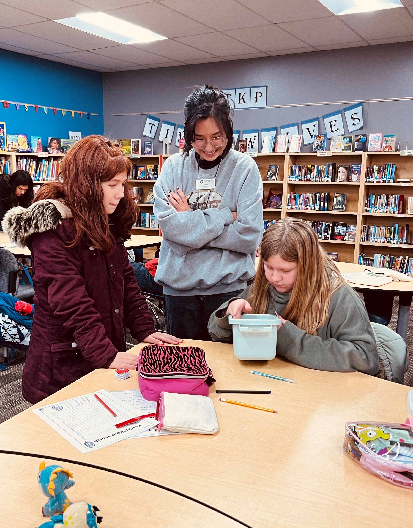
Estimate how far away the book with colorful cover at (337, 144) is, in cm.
584.4
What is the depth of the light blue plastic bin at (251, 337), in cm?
139.8
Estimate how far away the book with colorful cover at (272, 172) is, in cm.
629.3
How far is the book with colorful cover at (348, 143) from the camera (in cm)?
574.6
